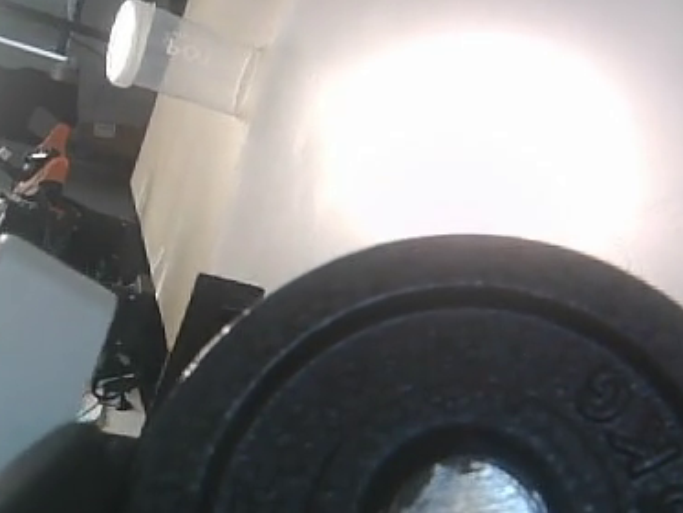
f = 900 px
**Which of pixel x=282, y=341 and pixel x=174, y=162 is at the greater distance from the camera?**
pixel x=174, y=162

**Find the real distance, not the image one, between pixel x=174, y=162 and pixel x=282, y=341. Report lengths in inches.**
57.8 in

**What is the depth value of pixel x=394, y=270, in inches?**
3.9 in

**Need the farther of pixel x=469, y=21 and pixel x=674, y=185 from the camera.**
pixel x=469, y=21

